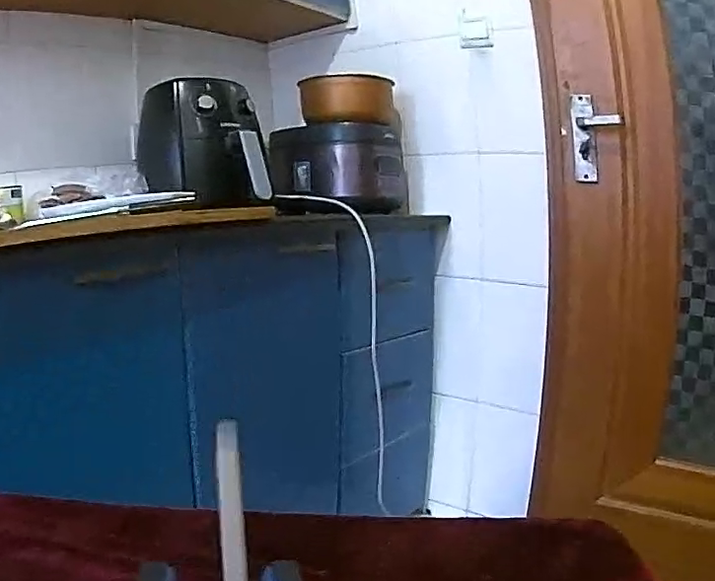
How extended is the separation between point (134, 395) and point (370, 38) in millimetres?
1145

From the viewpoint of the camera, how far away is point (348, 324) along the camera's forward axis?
119.5 centimetres

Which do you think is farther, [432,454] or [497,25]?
[432,454]

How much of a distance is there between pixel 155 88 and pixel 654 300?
1074 millimetres

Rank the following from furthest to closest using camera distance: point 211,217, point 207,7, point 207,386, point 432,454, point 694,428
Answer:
1. point 432,454
2. point 207,7
3. point 694,428
4. point 207,386
5. point 211,217

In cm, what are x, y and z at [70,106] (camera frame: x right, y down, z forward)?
(-60.0, -43.8, 119.7)

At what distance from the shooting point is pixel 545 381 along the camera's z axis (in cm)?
130.5

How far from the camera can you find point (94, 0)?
1136 millimetres

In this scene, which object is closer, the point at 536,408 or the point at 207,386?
the point at 207,386

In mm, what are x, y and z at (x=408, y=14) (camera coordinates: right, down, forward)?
(163, -708, 1438)

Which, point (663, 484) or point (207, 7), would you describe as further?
point (207, 7)

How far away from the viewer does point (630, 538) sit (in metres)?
1.166

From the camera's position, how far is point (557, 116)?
3.953 feet

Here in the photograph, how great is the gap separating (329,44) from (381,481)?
1.147 metres

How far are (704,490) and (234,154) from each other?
1.175 metres

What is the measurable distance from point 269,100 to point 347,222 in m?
0.736

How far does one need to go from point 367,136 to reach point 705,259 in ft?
2.488

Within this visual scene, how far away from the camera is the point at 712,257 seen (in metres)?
1.074

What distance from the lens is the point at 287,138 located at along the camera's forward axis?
1366mm

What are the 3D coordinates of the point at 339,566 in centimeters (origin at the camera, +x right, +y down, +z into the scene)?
(-0.6, 16.1, 33.1)

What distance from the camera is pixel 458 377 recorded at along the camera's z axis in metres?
1.502

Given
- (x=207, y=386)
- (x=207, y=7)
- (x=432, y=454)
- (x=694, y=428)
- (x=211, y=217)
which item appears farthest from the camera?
(x=432, y=454)

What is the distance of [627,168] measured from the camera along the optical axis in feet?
3.699
